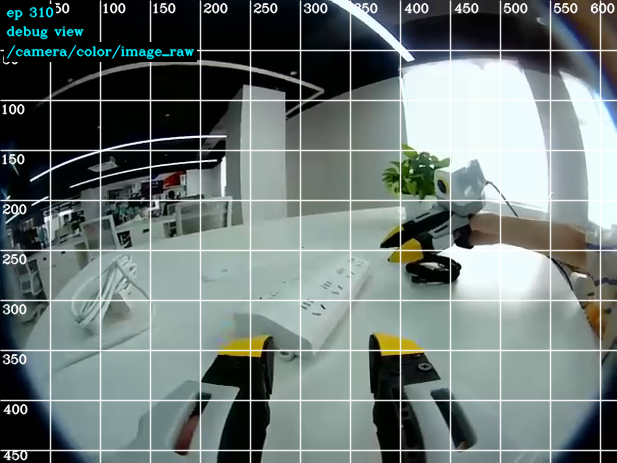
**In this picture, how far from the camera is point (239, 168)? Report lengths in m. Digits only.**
2.49

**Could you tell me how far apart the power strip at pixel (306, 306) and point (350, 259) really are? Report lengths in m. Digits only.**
0.14

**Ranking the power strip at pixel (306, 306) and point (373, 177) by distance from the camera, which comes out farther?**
point (373, 177)

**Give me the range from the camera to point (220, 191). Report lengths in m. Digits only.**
4.52

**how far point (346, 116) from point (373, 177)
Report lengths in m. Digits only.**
1.06

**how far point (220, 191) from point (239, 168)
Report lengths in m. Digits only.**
2.46

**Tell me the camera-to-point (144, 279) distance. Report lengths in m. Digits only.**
0.29

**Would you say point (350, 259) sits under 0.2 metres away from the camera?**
no

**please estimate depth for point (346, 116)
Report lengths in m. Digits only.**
2.57

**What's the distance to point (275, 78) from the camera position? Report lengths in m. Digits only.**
2.15

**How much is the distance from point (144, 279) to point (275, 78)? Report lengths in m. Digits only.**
3.08

